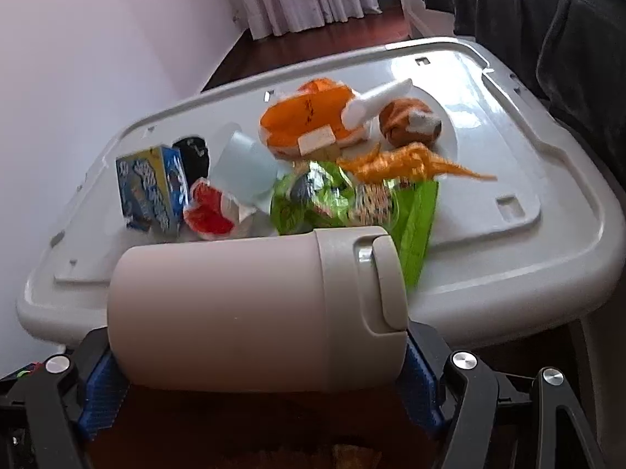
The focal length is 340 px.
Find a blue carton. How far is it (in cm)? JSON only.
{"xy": [152, 190], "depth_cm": 30.2}
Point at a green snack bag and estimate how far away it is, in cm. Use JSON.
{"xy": [337, 201], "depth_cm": 21.7}
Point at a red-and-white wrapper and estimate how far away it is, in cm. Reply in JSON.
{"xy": [213, 212], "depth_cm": 28.1}
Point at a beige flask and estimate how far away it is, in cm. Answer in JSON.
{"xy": [254, 311], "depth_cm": 7.7}
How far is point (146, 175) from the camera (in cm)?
30.4
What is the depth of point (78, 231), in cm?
40.7
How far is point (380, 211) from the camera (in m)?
0.202
